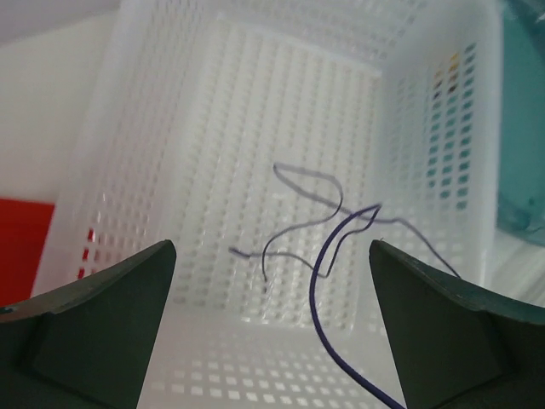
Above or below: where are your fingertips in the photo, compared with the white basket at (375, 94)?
below
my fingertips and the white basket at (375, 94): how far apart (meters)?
0.258
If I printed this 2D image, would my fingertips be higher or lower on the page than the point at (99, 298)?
higher
